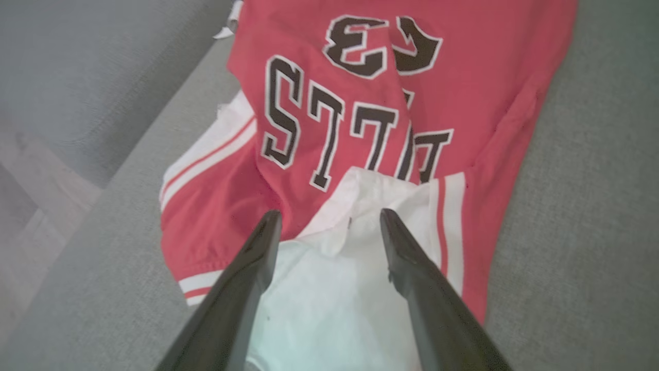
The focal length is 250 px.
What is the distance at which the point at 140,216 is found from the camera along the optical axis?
0.682ft

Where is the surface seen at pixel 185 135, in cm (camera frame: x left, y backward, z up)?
(13.2, -22.7, 5.6)

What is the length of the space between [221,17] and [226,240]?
406 millimetres

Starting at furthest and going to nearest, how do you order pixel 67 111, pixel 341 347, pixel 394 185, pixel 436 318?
1. pixel 67 111
2. pixel 394 185
3. pixel 341 347
4. pixel 436 318

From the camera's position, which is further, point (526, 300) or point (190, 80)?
point (190, 80)

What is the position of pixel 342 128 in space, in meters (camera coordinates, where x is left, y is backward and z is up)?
(-0.007, -0.157, 0.043)

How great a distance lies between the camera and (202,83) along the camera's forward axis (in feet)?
0.816

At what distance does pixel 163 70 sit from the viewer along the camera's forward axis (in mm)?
353

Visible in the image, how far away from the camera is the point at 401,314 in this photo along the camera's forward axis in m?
0.122

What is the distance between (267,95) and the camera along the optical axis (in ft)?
0.476

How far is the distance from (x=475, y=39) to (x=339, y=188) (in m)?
0.156

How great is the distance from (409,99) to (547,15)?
125mm

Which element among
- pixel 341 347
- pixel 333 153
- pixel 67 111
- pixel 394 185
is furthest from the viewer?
pixel 67 111

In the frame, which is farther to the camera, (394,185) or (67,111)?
(67,111)

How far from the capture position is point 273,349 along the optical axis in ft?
0.403

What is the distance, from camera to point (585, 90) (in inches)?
6.60

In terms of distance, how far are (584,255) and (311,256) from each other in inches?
6.23

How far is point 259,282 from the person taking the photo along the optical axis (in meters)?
0.077

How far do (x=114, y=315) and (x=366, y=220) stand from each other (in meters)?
0.201

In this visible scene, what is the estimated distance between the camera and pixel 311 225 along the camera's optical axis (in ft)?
0.482

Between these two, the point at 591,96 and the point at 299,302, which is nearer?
the point at 299,302

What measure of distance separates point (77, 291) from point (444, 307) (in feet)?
0.914

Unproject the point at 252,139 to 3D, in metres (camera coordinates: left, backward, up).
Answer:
(0.054, -0.176, 0.040)
